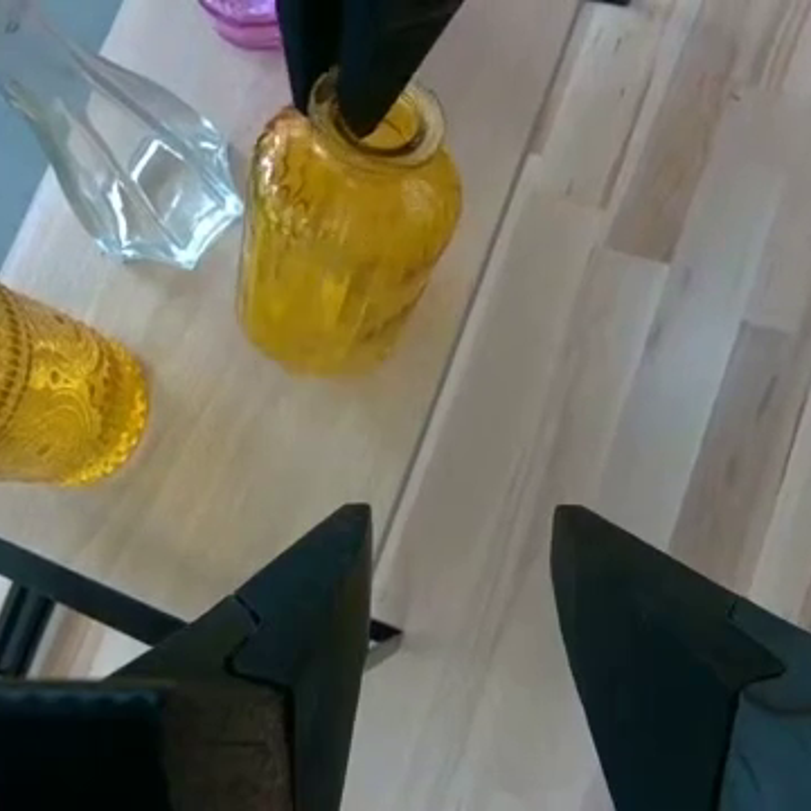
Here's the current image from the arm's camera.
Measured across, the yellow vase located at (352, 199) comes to 6 cm.
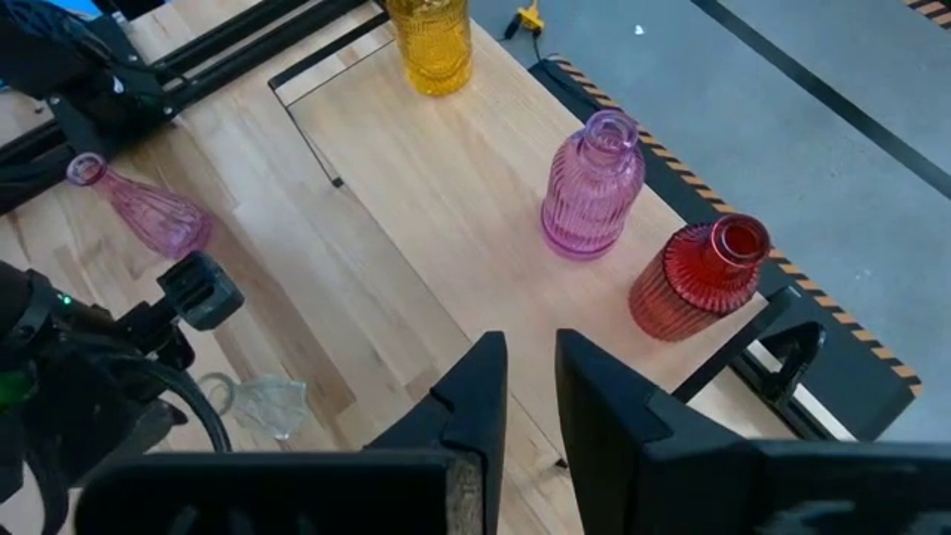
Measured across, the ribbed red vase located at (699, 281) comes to 6 cm.
